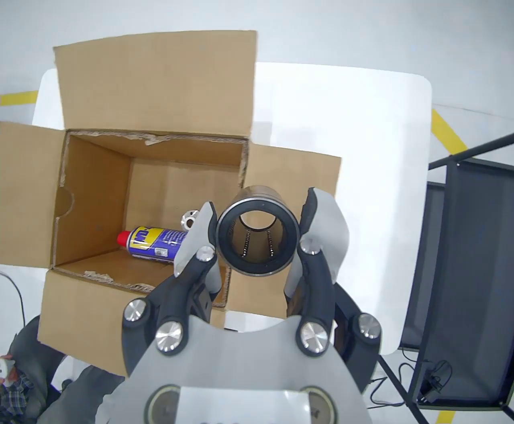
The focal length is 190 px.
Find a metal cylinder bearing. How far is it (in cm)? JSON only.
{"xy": [258, 235], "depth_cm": 14.0}
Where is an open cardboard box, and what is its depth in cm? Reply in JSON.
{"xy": [154, 83], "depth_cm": 24.5}
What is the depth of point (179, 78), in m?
0.24
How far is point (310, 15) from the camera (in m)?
1.05
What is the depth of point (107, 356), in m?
0.26
